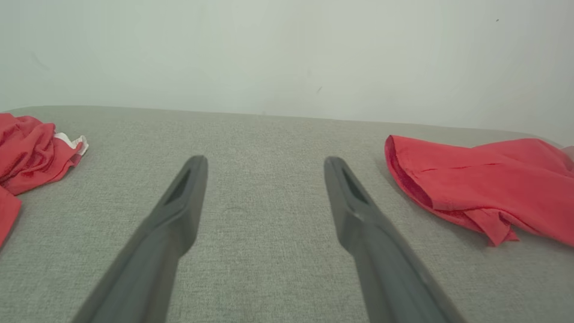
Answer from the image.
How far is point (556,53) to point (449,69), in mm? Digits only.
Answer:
304
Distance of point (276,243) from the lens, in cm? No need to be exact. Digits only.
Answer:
24
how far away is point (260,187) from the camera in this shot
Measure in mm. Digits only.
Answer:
301
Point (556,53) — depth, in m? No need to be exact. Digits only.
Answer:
0.78
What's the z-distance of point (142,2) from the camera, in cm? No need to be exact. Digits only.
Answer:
52
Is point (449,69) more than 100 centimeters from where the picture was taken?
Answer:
No.
